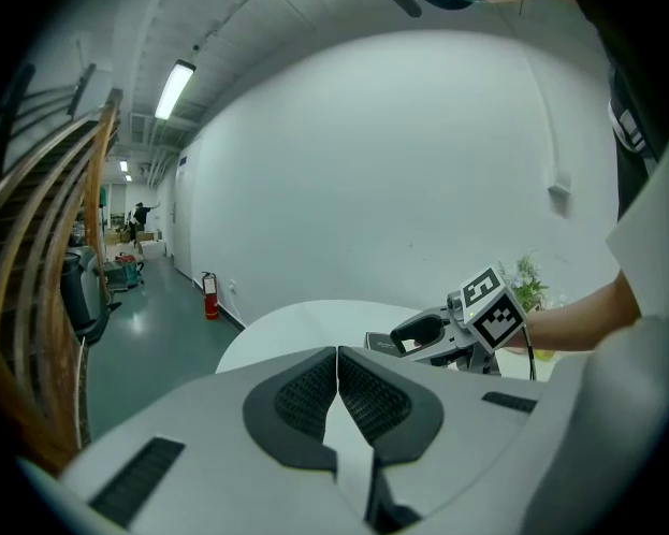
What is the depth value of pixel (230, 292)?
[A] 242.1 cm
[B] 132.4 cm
B
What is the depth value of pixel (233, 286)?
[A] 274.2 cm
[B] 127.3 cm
B
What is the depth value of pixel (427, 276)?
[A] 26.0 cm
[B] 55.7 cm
B
